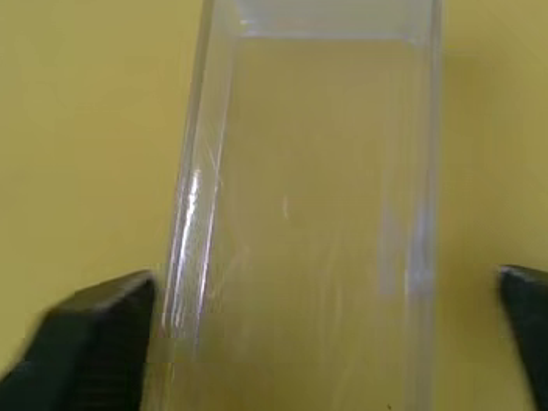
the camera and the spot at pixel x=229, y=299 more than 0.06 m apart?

yes

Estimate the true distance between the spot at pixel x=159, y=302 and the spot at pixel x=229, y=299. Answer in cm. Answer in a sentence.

Going straight from the spot at pixel x=159, y=302 to the spot at pixel x=229, y=299 covers 1.3 cm.

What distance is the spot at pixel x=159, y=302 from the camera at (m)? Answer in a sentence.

Seen from the camera, the spot at pixel x=159, y=302 lies at a depth of 0.108 m.

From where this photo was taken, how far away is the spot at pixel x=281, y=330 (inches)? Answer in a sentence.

The distance between the lens and the spot at pixel x=281, y=330 is 3.9 in.

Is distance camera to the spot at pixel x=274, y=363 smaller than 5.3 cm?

no

